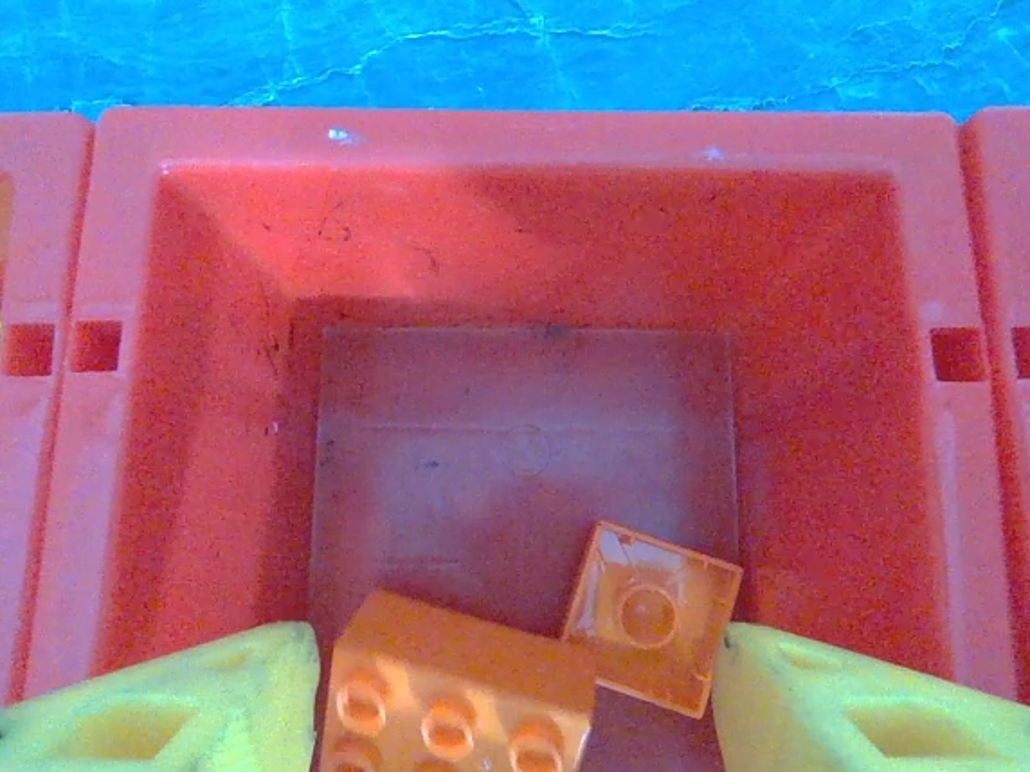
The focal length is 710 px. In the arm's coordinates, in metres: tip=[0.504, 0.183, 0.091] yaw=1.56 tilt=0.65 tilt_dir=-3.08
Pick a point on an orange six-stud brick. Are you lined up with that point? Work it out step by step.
Orange six-stud brick: at (456, 706)
Where the gripper would land, going straight down: (532, 608)
Gap right in the picture ≈ -0.011 m
Gap up in the picture ≈ -0.012 m
Picture right, in the arm's axes = (cos(yaw), sin(yaw)) = (cos(1.56), sin(1.56)) = (0.011, 1.000)
Picture up, in the arm's axes = (-sin(yaw), cos(yaw)) = (-1.000, 0.011)
Move = gap right · picture right + gap up · picture up = -0.011 · (0.011, 1.000) + (-0.012) · (-1.000, 0.011) = (0.012, -0.011) m
Target = tip + move = (0.504, 0.183) + (0.012, -0.011) = (0.516, 0.172) m
Length of the move = √(0.012² + (-0.011)²) = 0.016 m
Lined up (within 0.02 m)? 0.016 < 0.02, so yes
